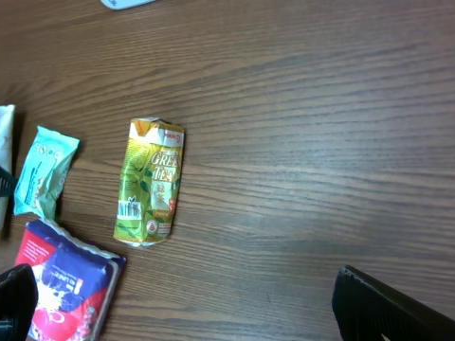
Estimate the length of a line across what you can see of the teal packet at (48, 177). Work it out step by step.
Actual span ≈ 5.9 cm
Opposite edges: (23, 169), (63, 182)
Span in pixels = √((63 - 23)² + (182 - 169)²) = 42 px
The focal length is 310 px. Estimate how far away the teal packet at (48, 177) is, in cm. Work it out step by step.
Distance from the camera = focal length × actual span / span in pixels = 310 × 5.9 / 42 = 43.5 cm
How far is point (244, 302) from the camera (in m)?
0.324
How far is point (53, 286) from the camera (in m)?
0.348
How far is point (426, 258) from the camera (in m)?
0.268
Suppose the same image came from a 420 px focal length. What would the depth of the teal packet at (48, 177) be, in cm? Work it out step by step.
Distance from the camera = focal length × actual span / span in pixels = 420 × 5.9 / 42 = 59.0 cm
